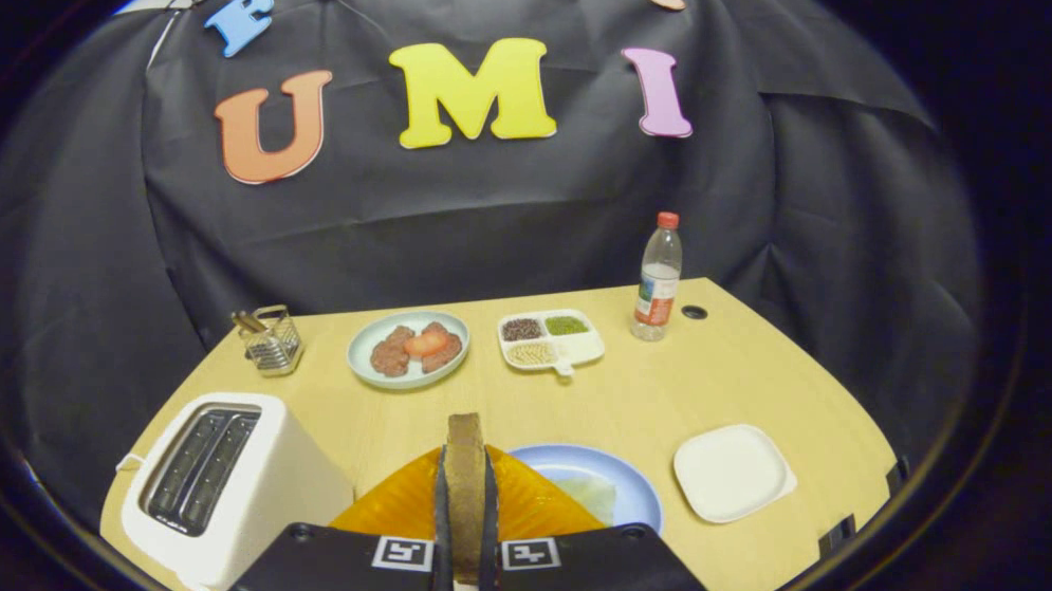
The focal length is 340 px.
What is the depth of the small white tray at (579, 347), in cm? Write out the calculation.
Physical size ~ 16.9 cm
Opposite edges: (500, 347), (600, 339)
Size in the image = sqrt((600 - 500)**2 + (347 - 339)**2) = 100 px
Depth = focal length * physical size / size in the image = 340 * 16.9 / 100 = 57.5 cm
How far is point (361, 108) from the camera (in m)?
0.625
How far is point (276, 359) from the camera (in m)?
0.492
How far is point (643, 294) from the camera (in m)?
0.521
